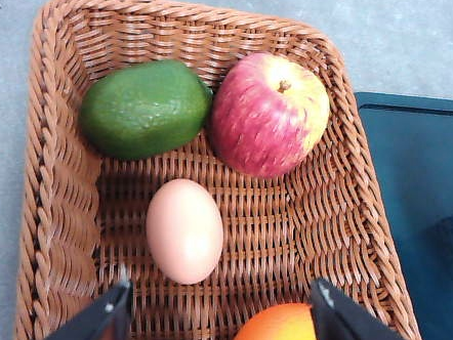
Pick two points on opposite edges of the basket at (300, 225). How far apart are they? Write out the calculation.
Physical size ≈ 19.9 cm
Edge pixels: (24, 179), (380, 200)
Size in the image = √((380 - 24)² + (200 - 179)²) = 357 px
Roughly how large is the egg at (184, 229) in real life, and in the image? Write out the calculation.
Physical size ≈ 5.9 cm
Edge pixels: (184, 179), (184, 284)
Size in the image = 284 - 179 = 105 px
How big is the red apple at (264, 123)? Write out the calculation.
Physical size ≈ 7.6 cm
Edge pixels: (240, 171), (295, 63)
Size in the image = √((295 - 240)² + (171 - 63)²) = 121 px
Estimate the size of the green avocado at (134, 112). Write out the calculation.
Physical size ≈ 8.1 cm
Edge pixels: (81, 128), (210, 90)
Size in the image = √((210 - 81)² + (128 - 90)²) = 134 px
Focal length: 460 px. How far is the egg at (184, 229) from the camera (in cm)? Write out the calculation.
Depth = focal length × physical size / size in the image = 460 × 5.9 / 105 = 25.8 cm
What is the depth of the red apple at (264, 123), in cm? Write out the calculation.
Depth = focal length × physical size / size in the image = 460 × 7.6 / 121 = 28.9 cm
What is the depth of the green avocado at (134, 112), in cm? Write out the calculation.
Depth = focal length × physical size / size in the image = 460 × 8.1 / 134 = 27.8 cm
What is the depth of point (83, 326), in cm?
9.9
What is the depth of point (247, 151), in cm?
27.9
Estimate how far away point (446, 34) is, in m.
0.479
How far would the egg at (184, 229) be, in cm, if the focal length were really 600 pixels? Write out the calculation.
Depth = focal length × physical size / size in the image = 600 × 5.9 / 105 = 33.7 cm
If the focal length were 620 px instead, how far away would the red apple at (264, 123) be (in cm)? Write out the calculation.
Depth = focal length × physical size / size in the image = 620 × 7.6 / 121 = 38.9 cm
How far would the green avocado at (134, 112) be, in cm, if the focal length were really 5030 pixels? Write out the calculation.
Depth = focal length × physical size / size in the image = 5030 × 8.1 / 134 = 304.1 cm
